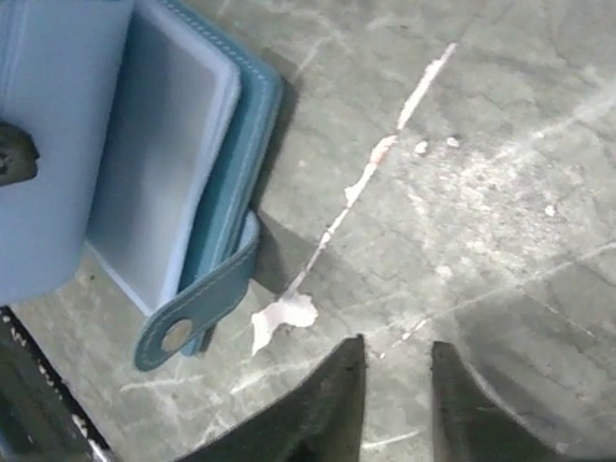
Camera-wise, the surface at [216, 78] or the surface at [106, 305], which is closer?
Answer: The surface at [216, 78]
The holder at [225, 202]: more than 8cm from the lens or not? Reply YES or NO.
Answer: YES
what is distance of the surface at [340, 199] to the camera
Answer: Roughly 17.7cm
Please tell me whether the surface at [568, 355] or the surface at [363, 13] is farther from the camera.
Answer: The surface at [363, 13]
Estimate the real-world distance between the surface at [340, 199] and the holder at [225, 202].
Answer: Roughly 3.5cm
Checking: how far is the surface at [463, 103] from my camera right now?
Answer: Roughly 14.8cm
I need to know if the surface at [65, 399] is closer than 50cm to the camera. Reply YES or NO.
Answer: YES
